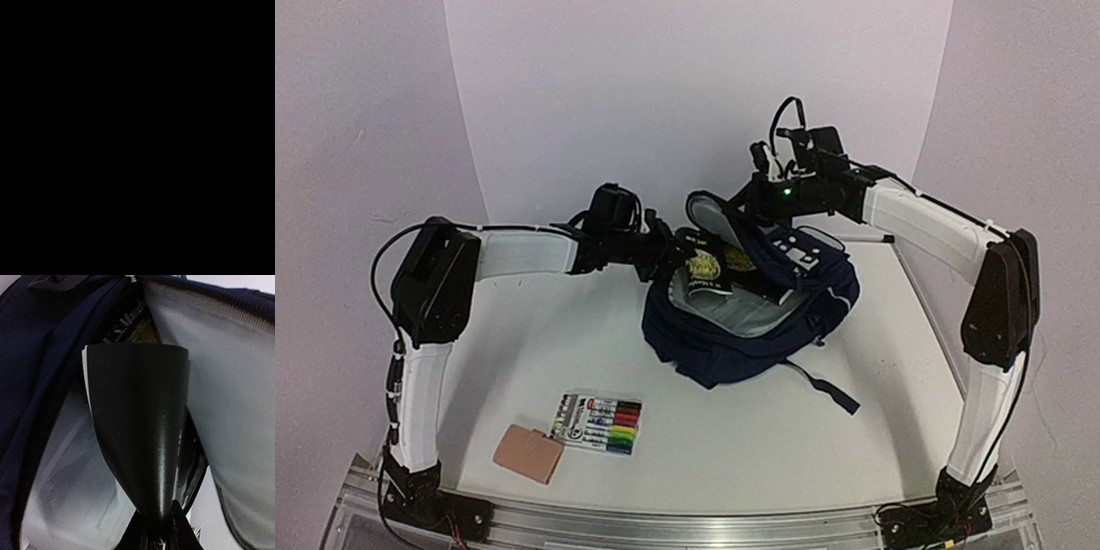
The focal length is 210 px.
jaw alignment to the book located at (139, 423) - Left 9 millimetres, up 44 millimetres
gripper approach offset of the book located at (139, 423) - 6 millimetres
